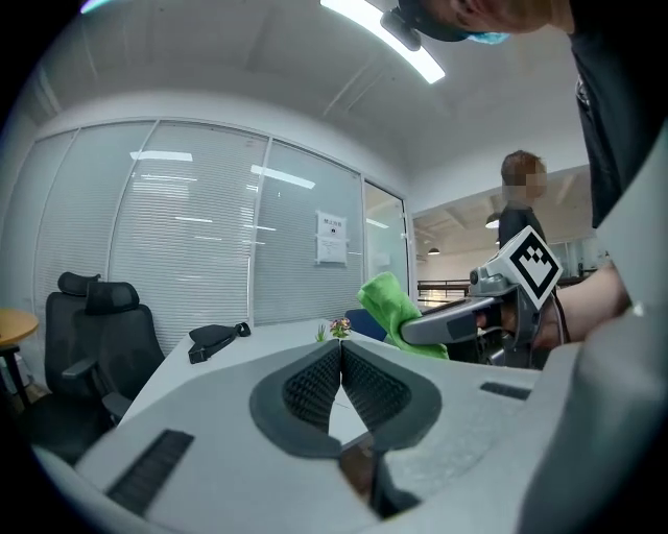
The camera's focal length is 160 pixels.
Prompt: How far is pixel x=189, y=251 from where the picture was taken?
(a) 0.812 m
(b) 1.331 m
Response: a

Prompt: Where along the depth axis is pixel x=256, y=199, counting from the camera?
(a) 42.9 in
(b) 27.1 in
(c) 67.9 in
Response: a

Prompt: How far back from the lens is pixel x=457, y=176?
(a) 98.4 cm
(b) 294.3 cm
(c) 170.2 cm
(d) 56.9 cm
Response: c

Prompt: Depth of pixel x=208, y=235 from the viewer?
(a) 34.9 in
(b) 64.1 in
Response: a

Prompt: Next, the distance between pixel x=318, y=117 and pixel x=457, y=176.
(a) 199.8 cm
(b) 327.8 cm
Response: a

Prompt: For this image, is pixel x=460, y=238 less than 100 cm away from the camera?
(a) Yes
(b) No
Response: b

